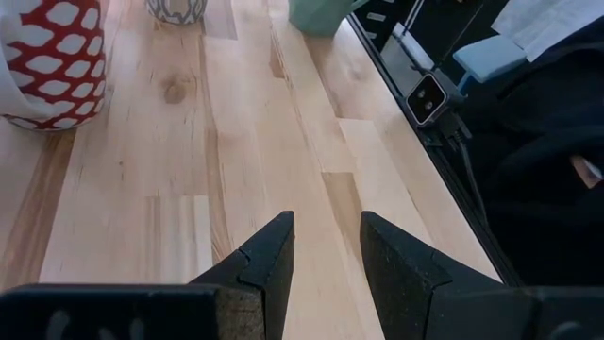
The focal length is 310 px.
Would someone who claims the red-and-white patterned mug located at x=53, y=66 lies left of the image centre be mistaken?
no
Would it be wrong to say the gripper is to the right of the white handle located at x=17, y=107 in the wrist camera image?
no
